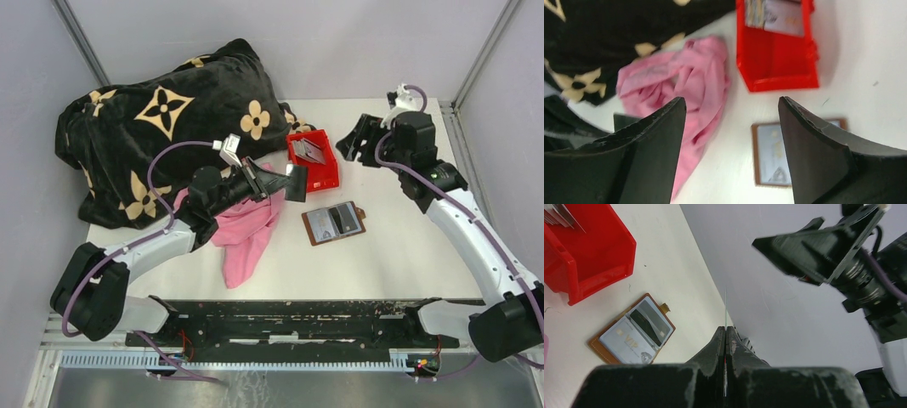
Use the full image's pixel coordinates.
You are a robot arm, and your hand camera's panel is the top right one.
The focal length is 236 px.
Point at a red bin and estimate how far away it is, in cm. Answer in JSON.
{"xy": [776, 60], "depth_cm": 42.9}
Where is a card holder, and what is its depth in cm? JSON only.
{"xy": [768, 151], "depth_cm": 39.7}
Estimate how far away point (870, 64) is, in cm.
35.9
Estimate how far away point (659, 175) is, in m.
0.097
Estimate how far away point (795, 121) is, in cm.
10.9
